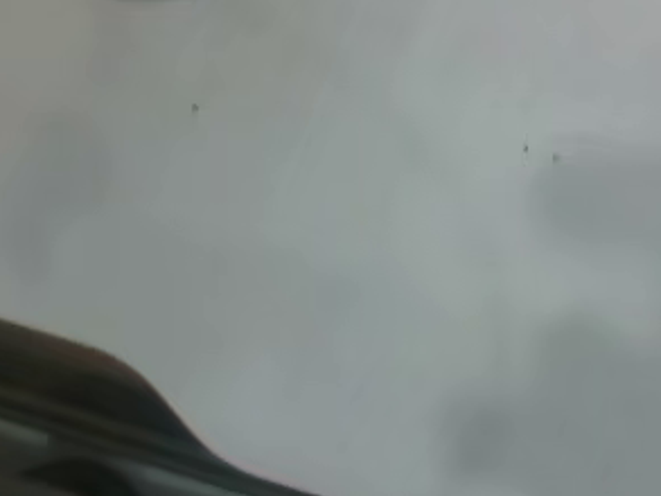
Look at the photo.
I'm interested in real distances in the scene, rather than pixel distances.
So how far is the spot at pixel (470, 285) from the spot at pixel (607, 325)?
4.6 cm
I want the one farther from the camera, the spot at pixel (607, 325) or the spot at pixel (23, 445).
The spot at pixel (23, 445)
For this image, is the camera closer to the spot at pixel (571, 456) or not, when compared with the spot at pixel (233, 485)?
Yep
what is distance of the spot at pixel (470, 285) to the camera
44.6 cm
